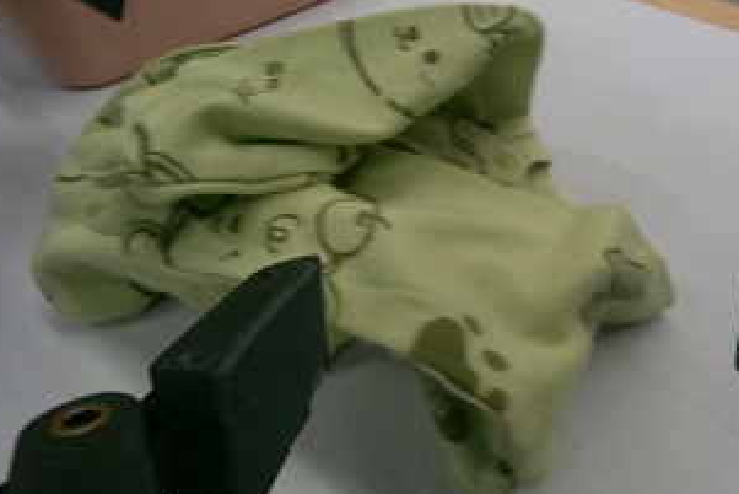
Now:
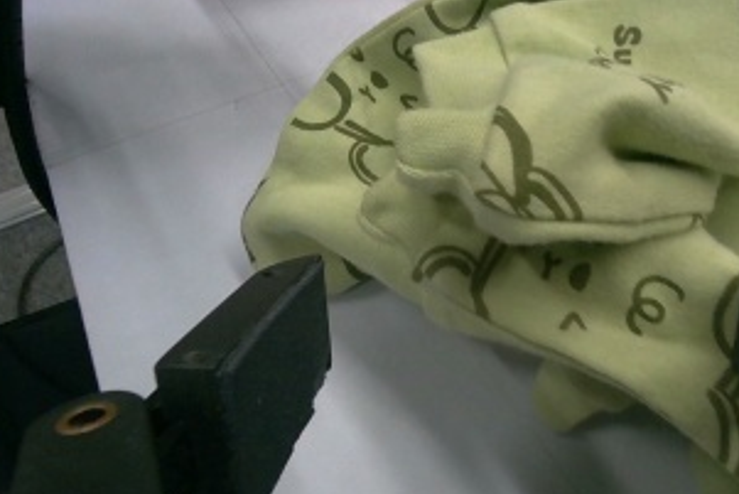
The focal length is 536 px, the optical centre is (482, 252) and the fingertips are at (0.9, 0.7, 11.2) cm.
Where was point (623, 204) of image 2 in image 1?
[230, 168]
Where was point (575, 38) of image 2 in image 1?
[230, 74]
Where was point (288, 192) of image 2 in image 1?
[64, 234]
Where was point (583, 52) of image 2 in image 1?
[232, 83]
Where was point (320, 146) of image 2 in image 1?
[81, 192]
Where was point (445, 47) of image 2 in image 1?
[146, 100]
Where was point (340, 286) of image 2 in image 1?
[134, 308]
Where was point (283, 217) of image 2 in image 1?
[60, 252]
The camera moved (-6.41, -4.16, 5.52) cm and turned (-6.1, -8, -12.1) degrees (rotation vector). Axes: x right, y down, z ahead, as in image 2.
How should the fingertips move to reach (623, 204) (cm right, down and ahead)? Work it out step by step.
In image 1: (230, 168)
Lens distortion: small
Corrected for the turn = (230, 168) rotated by (6.1, 8, 12.1) degrees = (338, 72)
Disparity in x = 338 − 623 = -285 px
Pixels from centre = 338 − 482 = -144 px
Depth = (focal length × move right − pixels from centre × move ahead) ÷ disparity = (536 × (-6.41) − (-144) × 5.52) ÷ (-285) = (-3435.76 − (-794.88)) ÷ (-285) = -2640.88 ÷ (-285) = 9.3 cm
Right of the camera = (x − centre x) × depth ÷ focal length = (623 − 482) × 9.3 ÷ 536 = 2.4 cm
Down from the camera = (y − centre y) × depth ÷ focal length = (204 − 252) × 9.3 ÷ 536 = -0.8 cm
From the fingertips = (right, down, depth) − fingertips = (2.4, -0.8, 9.3) − (0.9, 0.7, 11.2) = (1.5, -1.5, -1.9) cm
Between the fingers? no
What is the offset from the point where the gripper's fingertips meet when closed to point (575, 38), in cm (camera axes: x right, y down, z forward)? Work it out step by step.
In image 1: (230, 74)
Lens distortion: small
Corrected for the turn = (230, 74) rotated by (6.1, 8, 12.1) degrees = (354, -23)
Disparity in x = 354 − 575 = -221 px
Pixels from centre = 354 − 482 = -128 px
Depth = (focal length × move right − pixels from centre × move ahead) ÷ disparity = (536 × (-6.41) − (-128) × 5.52) ÷ (-221) = (-3435.76 − (-706.56)) ÷ (-221) = -2729.2 ÷ (-221) = 12.3 cm
Right of the camera = (x − centre x) × depth ÷ focal length = (575 − 482) × 12.3 ÷ 536 = 2.1 cm
Down from the camera = (y − centre y) × depth ÷ focal length = (38 − 252) × 12.3 ÷ 536 = -4.9 cm
From the fingertips = (right, down, depth) − fingertips = (2.1, -4.9, 12.3) − (0.9, 0.7, 11.2) = (1.2, -5.6, 1.1) cm
Between the fingers? no
